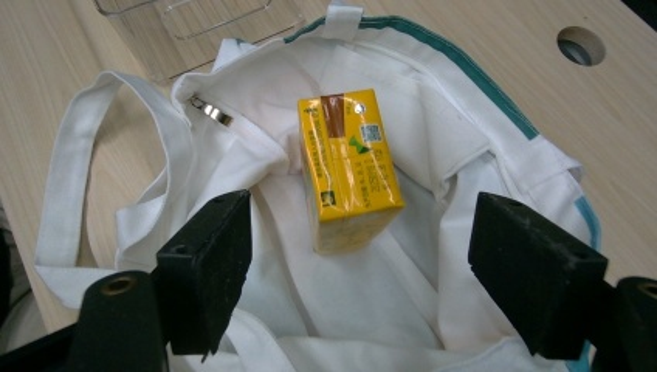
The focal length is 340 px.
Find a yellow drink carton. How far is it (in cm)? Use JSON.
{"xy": [349, 165], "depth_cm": 15.7}
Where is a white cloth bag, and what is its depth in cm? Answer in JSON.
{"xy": [234, 155], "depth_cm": 24.3}
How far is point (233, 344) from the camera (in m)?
0.184
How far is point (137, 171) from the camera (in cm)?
26.6
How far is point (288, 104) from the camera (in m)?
0.271
